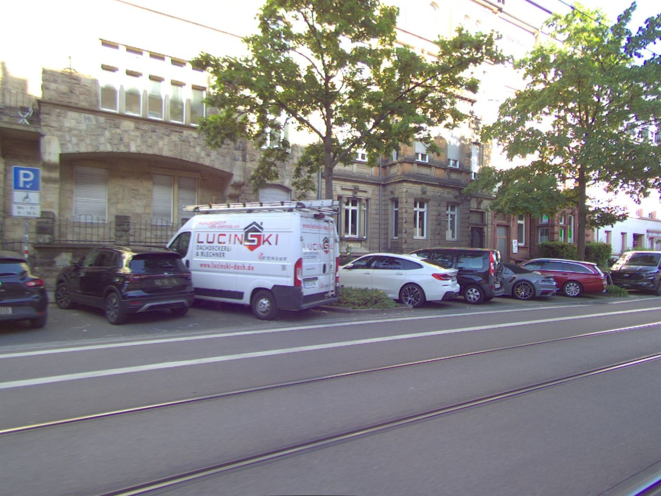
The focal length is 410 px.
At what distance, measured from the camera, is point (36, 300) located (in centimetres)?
738

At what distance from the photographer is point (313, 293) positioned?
962 cm

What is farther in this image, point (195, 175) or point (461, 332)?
point (195, 175)

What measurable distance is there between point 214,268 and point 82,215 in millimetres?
8035

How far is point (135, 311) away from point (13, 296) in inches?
100

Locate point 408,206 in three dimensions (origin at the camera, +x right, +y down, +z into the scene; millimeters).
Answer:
(3982, -2019, 21041)

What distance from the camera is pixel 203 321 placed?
28.4 ft

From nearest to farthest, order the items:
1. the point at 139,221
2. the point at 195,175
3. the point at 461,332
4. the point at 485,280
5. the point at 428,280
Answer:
the point at 461,332 → the point at 428,280 → the point at 485,280 → the point at 139,221 → the point at 195,175

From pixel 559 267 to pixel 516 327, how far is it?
34.1ft

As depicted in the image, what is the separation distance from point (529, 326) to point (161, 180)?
13852 millimetres

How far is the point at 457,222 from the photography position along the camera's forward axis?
23.1m

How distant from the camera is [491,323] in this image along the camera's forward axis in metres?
9.08

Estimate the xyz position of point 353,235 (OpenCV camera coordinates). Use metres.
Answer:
(1.16, -0.59, 20.91)

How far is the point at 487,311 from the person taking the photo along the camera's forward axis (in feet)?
36.7

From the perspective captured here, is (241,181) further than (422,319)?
Yes

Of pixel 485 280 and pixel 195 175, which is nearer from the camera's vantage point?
pixel 485 280

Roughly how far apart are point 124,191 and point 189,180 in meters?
2.59

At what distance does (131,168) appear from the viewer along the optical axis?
1528 centimetres

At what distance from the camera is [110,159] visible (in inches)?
585

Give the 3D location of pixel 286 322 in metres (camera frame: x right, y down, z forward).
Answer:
(-0.96, 1.56, 8.85)

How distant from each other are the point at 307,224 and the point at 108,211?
9482 mm

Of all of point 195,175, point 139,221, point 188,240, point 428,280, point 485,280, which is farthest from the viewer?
point 195,175

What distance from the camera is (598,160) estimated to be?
16243 mm
